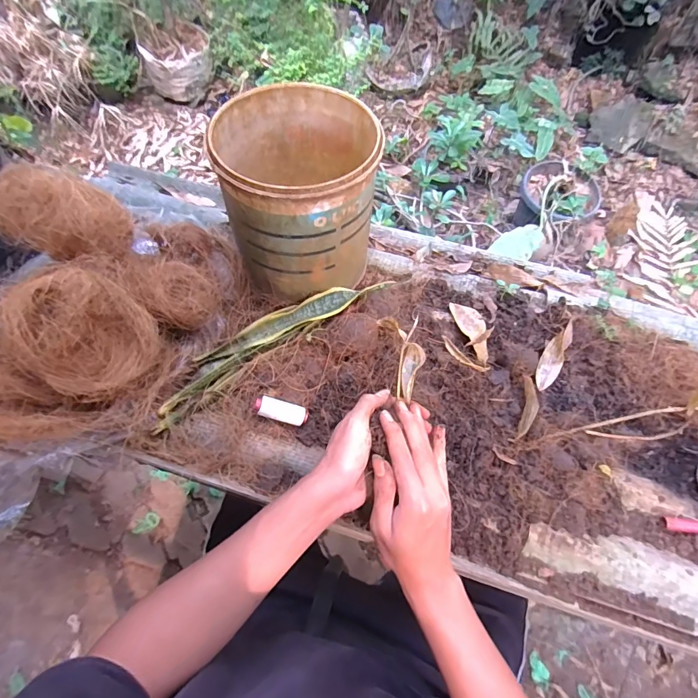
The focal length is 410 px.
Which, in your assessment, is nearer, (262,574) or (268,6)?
(262,574)

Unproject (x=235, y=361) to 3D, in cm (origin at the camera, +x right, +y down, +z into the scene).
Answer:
(-13.0, 1.4, 47.2)

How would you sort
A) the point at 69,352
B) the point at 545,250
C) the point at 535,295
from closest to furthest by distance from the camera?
the point at 69,352 < the point at 535,295 < the point at 545,250

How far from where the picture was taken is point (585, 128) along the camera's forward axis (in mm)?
2180

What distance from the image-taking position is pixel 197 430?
1.485ft

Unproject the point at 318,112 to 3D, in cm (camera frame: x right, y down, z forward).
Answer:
(-3.7, -28.5, 49.4)

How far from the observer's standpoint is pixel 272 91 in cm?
46.8

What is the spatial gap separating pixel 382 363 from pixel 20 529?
1102 mm

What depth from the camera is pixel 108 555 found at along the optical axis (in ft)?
3.325

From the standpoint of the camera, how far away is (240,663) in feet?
1.108

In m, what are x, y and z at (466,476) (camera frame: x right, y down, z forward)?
(0.129, 0.139, 0.447)

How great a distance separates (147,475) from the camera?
111.7cm

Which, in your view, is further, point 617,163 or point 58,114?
point 617,163

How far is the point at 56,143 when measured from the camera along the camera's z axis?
2.055 m

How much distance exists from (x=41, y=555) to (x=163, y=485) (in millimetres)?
302

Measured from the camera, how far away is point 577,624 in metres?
0.992

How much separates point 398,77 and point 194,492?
2278 millimetres

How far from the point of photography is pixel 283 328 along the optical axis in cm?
49.2

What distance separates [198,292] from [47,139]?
91.47 inches

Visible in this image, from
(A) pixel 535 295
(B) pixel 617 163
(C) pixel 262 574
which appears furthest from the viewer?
(B) pixel 617 163

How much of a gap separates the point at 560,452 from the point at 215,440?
14.74 inches

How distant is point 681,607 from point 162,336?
0.597 metres

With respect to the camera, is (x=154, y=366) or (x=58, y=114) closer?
(x=154, y=366)
